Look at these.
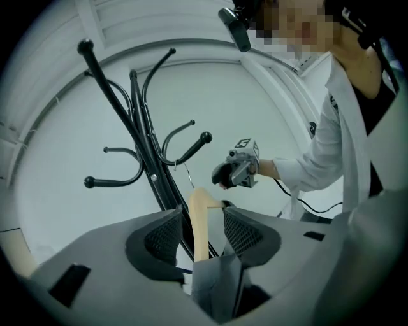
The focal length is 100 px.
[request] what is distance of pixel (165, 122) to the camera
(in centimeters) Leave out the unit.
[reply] 67.7
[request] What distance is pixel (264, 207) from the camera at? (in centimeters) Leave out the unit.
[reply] 75.7
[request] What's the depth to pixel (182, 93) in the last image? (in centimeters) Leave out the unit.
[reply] 74.4
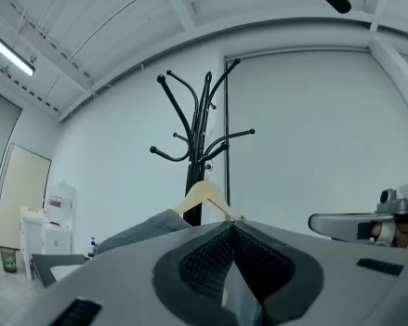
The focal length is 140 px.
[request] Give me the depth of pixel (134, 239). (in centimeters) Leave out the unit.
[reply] 22.2
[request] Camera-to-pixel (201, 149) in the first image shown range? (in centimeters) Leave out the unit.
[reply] 70.5
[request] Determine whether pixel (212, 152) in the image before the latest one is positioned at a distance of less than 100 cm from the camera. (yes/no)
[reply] Yes.
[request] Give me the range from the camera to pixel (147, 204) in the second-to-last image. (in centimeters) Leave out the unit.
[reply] 40.2
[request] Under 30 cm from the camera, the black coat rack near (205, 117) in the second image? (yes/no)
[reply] No.
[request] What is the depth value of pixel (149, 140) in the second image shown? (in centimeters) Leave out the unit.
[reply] 100.3
